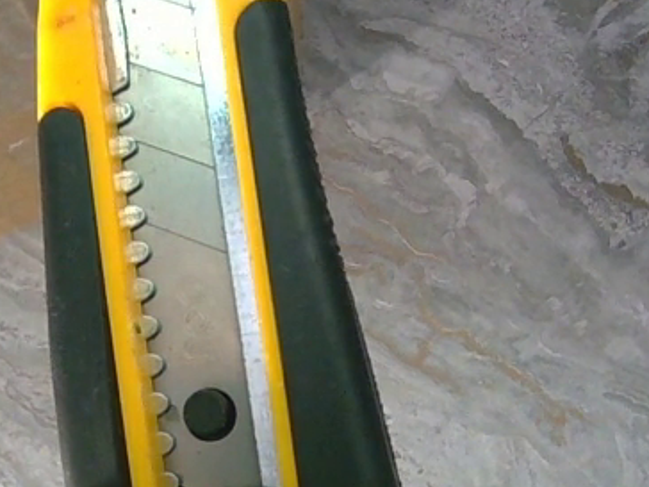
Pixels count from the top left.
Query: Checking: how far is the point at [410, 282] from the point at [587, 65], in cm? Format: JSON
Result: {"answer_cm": 9.8}
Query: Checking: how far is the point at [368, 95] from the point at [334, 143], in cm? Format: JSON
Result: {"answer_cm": 2.1}
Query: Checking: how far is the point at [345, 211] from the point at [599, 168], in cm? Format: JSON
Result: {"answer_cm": 8.9}
